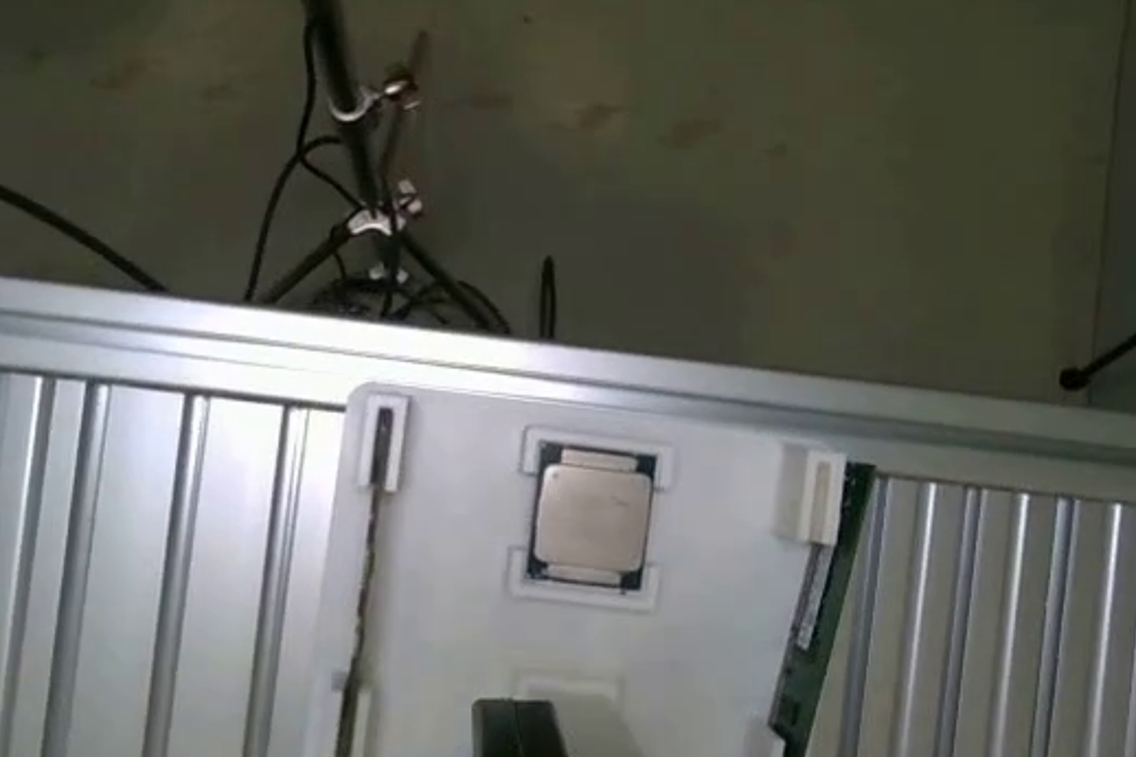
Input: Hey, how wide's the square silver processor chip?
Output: 43 mm.
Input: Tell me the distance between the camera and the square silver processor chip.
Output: 326 mm.
